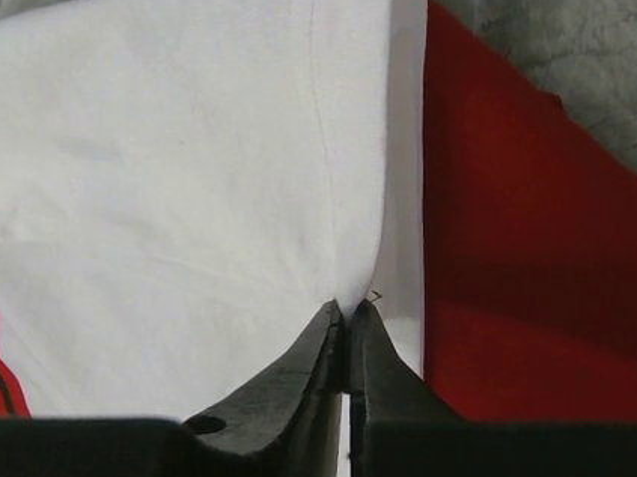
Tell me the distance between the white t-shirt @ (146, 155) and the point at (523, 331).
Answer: 0.115 metres
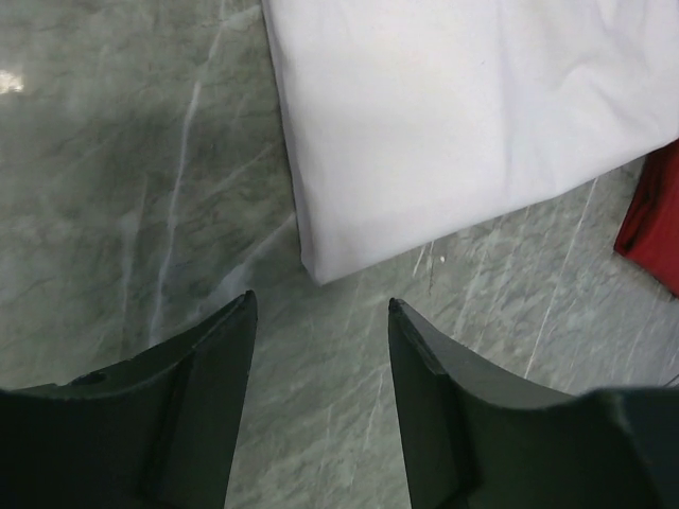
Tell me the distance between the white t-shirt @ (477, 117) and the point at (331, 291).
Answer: 0.107 metres
